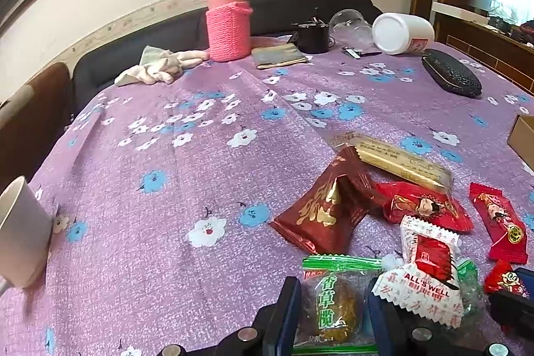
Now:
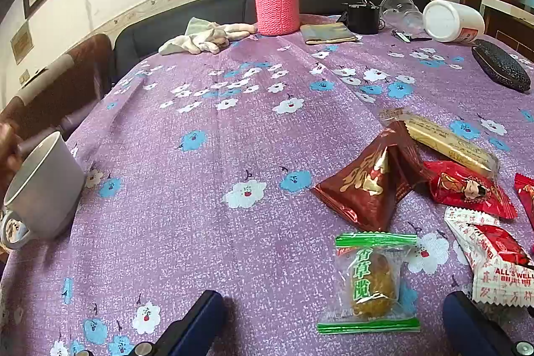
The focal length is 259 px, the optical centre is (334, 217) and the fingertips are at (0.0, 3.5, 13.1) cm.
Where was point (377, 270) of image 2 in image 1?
[341, 298]
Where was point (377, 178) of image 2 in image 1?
[330, 209]
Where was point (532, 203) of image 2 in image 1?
[488, 211]
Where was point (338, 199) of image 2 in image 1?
[296, 231]
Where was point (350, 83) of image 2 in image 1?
[301, 108]
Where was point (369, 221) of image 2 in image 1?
[327, 250]
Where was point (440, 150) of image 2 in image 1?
[392, 171]
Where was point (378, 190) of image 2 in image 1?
[331, 221]
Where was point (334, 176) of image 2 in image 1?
[291, 209]
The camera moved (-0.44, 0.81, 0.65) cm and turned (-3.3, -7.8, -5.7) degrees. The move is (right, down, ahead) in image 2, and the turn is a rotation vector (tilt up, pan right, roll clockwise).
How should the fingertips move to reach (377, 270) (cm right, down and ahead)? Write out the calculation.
In image 1: (341, 298)
Lens distortion: too large to triangulate
Depth by eye ≈ 10.6 cm
Right of the camera = (x - centre x) · depth / focal length = (377 - 334) · 10.6 / 259 = 1.8 cm
Down from the camera = (y - centre y) · depth / focal length = (270 - 217) · 10.6 / 259 = 2.2 cm
Offset = (right, down, depth) - fingertips = (1.8, 2.2, 10.6) - (0.0, 3.5, 13.1) = (1.8, -1.3, -2.5) cm
Would closing now pinch that exact spot? no
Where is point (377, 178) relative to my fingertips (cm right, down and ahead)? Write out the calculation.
In image 1: (330, 209)
Lens distortion: small
With the camera's turn undone = (330, 209) rotated by (3.3, 7.8, 5.7) degrees = (367, 195)
Shift in y = 195 - 178 = 17 px
Pixels from centre = 195 - 217 = -22 px
Depth = (focal length · move down - pixels from centre · move ahead) / shift = (259 · 0.81 - (-22) · 0.65) / 17 = (209.79 - (-14.3)) / 17 = 224.09 / 17 = 13.2 cm
Right of the camera = (x - centre x) · depth / focal length = (377 - 334) · 13.2 / 259 = 2.2 cm
Down from the camera = (y - centre y) · depth / focal length = (178 - 217) · 13.2 / 259 = -2.0 cm
Offset = (right, down, depth) - fingertips = (2.2, -2.0, 13.2) - (0.0, 3.5, 13.1) = (2.2, -5.5, 0.1) cm
Would closing now pinch that exact spot? no
